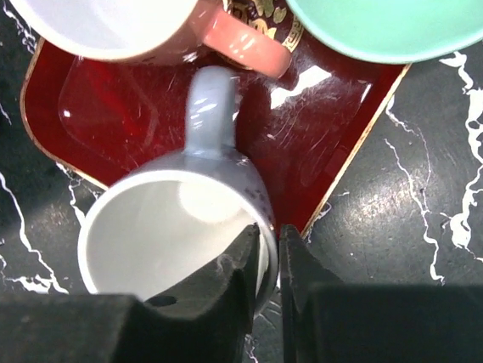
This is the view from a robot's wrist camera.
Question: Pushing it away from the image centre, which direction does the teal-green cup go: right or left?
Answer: right

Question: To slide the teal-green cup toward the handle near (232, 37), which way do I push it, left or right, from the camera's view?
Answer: left

